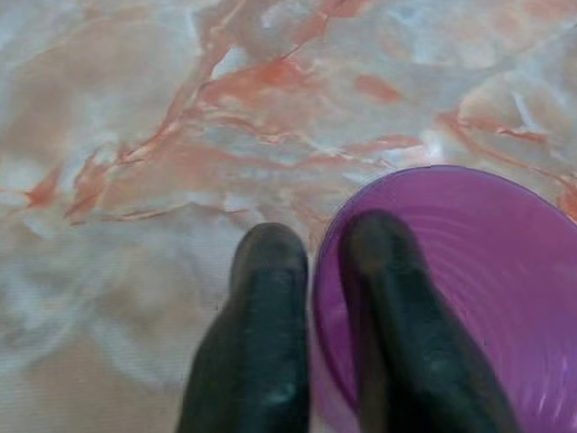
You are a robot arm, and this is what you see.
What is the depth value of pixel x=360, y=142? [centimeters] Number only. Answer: 22.9
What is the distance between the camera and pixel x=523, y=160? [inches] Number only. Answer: 9.5
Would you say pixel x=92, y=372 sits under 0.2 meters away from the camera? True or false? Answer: True
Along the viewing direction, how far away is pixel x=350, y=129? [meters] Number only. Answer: 0.233
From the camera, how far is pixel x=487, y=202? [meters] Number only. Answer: 0.129
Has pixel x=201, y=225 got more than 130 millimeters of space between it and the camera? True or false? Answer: True
